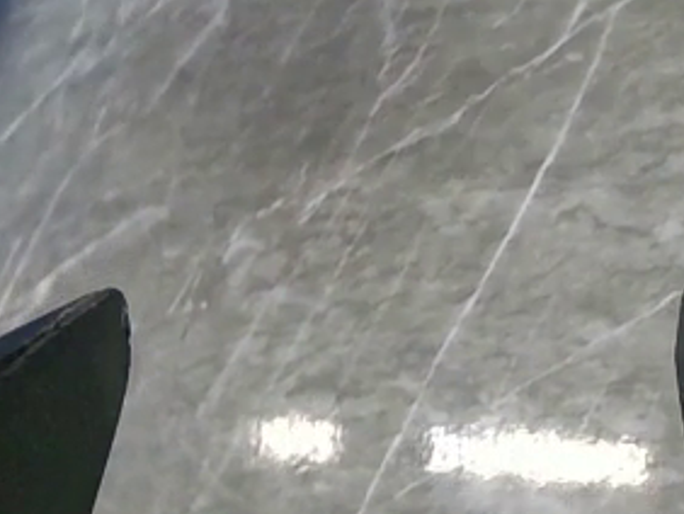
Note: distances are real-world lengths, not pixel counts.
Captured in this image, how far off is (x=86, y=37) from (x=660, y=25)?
0.386m

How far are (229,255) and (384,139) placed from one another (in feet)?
0.342

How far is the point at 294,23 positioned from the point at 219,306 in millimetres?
174

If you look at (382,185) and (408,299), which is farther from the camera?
(382,185)

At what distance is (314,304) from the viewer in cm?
48.2

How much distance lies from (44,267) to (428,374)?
0.872 ft

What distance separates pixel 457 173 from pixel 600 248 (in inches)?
3.38

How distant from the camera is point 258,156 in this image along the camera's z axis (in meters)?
0.536

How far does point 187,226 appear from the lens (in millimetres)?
542

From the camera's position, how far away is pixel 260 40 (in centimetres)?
56.8

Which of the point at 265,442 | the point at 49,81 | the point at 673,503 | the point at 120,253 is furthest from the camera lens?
the point at 49,81

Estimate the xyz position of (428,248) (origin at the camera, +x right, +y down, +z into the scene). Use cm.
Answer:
(4.2, -0.4, 46.1)

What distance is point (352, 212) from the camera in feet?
1.607

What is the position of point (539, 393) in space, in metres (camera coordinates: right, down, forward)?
(0.085, 0.059, 0.408)

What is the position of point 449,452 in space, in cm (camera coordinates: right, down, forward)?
(4.8, 8.5, 41.9)

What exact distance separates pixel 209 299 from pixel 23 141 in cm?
21.1

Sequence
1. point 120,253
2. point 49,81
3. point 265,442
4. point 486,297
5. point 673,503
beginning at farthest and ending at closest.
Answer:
1. point 49,81
2. point 120,253
3. point 265,442
4. point 486,297
5. point 673,503

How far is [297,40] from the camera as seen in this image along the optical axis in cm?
55.3

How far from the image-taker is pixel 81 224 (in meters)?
0.584

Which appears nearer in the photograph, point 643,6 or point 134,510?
point 643,6

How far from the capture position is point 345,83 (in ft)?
1.719

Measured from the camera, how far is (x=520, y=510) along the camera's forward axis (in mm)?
395

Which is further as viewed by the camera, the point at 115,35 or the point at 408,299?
the point at 115,35
